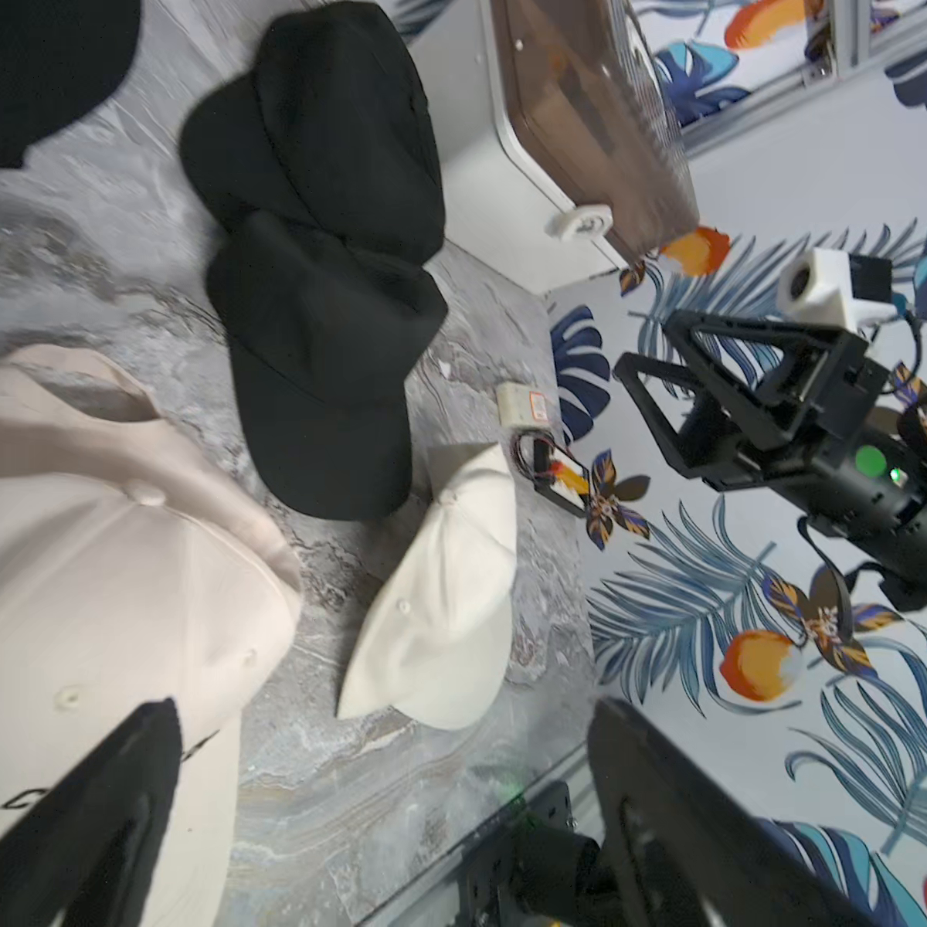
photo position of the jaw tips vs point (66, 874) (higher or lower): higher
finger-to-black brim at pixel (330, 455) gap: 29 cm
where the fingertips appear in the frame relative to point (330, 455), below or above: below
